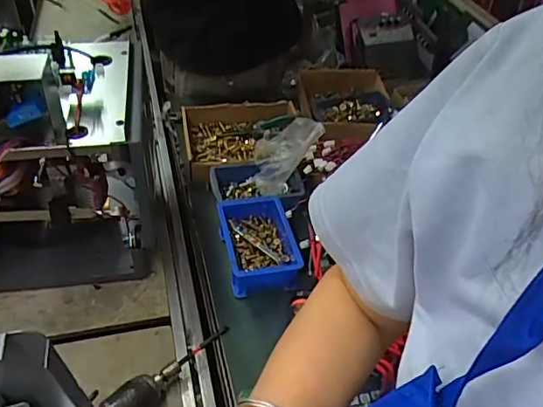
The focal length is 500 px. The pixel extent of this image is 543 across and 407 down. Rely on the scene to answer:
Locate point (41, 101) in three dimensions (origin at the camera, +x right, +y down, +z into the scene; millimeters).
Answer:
(-258, -114, 548)

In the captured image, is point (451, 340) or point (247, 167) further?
point (247, 167)

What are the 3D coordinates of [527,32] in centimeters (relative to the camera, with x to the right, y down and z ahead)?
(10.9, -7.3, 21.8)

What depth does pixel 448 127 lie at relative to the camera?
0.226 metres

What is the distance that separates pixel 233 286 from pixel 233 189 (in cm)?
19.5

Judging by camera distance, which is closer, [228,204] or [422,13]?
[228,204]

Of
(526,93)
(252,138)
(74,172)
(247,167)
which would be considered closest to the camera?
(526,93)

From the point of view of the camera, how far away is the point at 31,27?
129.1 cm

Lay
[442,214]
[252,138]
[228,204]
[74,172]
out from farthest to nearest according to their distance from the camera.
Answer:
1. [252,138]
2. [228,204]
3. [74,172]
4. [442,214]

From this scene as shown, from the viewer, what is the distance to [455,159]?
214 millimetres

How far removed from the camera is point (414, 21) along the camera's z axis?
2269 mm

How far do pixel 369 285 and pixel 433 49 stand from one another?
1.969 meters

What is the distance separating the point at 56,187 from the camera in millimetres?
732

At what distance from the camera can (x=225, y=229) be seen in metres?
0.764

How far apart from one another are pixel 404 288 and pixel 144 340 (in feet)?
1.530

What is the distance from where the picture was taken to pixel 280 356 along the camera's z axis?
13.98 inches

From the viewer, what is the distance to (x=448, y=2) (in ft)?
7.422

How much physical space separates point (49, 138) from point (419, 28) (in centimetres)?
201.8

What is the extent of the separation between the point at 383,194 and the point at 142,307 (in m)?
0.481

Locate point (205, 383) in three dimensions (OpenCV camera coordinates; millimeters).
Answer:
(-82, 226, 624)

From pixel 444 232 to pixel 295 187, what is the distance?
606mm

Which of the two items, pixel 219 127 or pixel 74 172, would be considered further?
pixel 219 127

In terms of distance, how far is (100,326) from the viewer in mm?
674
